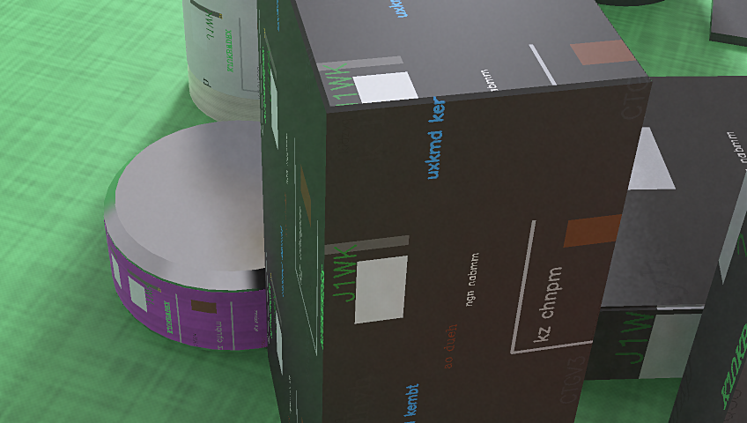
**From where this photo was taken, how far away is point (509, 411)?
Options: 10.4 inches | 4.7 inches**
10.4 inches

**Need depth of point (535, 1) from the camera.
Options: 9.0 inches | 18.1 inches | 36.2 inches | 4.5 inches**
9.0 inches

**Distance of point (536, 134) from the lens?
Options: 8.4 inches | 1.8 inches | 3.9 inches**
8.4 inches

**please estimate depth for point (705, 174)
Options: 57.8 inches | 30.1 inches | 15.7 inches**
15.7 inches

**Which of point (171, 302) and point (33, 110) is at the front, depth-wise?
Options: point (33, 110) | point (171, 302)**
point (171, 302)

